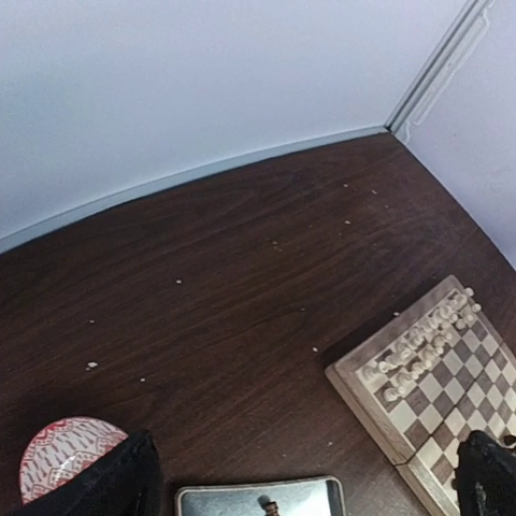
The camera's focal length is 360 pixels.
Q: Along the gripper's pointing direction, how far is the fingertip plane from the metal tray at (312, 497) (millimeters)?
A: ~135mm.
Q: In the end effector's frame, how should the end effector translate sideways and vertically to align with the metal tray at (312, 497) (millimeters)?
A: 4mm right and 263mm down.
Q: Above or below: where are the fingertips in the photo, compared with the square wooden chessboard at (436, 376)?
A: Below.
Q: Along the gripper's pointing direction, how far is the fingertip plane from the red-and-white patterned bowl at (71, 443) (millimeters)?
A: ~98mm.
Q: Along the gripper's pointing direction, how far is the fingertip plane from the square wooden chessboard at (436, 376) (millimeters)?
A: ~280mm.
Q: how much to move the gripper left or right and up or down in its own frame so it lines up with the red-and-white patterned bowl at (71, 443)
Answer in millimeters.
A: 210mm left and 157mm down.
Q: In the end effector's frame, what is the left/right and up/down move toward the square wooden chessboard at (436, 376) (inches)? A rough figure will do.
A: 7in right and 9in down.
